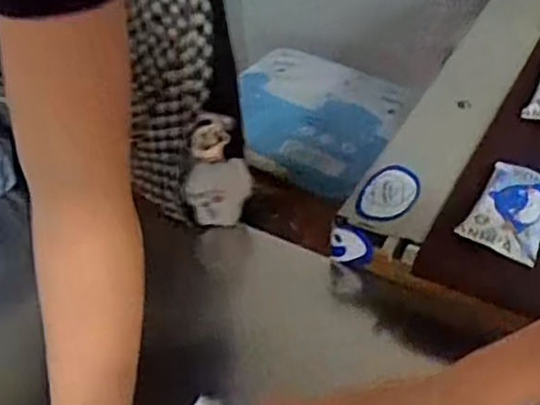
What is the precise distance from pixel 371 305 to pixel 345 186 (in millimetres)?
435

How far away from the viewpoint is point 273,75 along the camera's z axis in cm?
146.2

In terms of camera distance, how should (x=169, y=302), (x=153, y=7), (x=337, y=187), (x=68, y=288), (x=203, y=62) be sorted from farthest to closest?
1. (x=337, y=187)
2. (x=169, y=302)
3. (x=203, y=62)
4. (x=153, y=7)
5. (x=68, y=288)

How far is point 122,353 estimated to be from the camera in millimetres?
524

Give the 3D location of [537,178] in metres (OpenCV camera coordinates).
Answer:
(0.314, -0.028, 0.794)

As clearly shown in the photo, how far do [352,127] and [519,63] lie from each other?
33.9cm

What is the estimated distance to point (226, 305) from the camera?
3.796ft

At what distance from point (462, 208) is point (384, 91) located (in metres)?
0.690

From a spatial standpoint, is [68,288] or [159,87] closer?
[68,288]

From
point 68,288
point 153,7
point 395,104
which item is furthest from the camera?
point 395,104

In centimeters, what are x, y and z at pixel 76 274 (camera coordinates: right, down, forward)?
(-13.9, 5.2, 50.3)

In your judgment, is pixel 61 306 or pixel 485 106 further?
pixel 485 106

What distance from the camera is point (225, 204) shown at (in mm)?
866

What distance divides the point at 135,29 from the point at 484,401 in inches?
21.06

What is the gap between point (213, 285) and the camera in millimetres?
1112

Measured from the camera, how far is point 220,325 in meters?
1.181

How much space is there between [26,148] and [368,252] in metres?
0.447

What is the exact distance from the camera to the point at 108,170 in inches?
19.56

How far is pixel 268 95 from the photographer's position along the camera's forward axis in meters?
1.394

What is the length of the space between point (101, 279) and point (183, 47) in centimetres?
35.7

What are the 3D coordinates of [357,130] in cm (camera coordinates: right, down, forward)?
(16.5, -13.6, 128.7)

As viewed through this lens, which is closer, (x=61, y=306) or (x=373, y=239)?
(x=61, y=306)

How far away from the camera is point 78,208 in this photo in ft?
1.593
